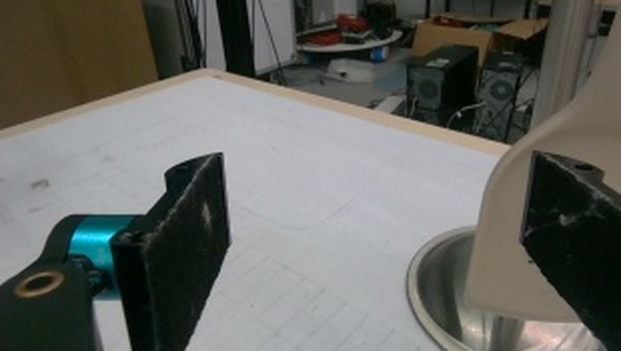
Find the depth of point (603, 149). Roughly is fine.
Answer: 17 cm
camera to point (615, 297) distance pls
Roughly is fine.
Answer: 7 cm
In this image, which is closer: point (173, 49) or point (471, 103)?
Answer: point (471, 103)
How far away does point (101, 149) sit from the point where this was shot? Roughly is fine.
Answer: 55 cm
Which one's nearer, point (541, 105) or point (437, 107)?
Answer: point (541, 105)
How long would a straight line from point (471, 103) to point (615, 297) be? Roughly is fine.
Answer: 203 cm
